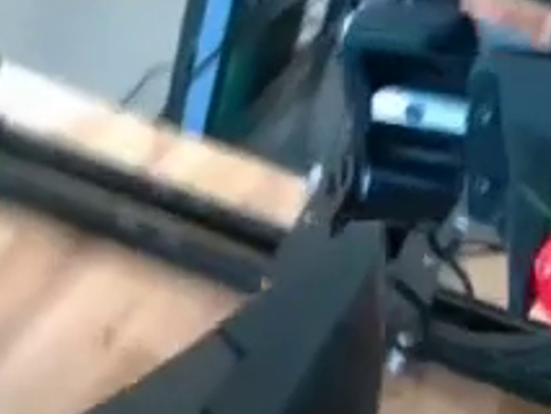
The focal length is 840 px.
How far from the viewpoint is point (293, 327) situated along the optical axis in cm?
7.8

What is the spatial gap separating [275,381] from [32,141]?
0.71 m

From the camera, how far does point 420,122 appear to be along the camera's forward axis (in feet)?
0.88

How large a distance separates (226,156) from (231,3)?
97.7 centimetres

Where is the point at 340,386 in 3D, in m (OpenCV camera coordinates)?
(0.006, 0.016, 0.075)

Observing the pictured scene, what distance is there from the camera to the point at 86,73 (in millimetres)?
2814

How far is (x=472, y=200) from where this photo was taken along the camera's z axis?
0.26 metres

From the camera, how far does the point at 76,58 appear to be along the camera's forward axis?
2883 mm

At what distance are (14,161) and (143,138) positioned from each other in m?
0.12

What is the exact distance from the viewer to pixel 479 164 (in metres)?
0.25

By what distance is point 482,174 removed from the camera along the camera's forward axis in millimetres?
251

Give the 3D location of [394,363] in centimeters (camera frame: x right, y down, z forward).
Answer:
(8.9, 11.4, 61.9)

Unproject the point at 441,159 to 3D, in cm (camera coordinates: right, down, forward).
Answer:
(5.6, -1.6, 27.7)

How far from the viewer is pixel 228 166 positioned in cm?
79.8

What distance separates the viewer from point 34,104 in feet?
2.66
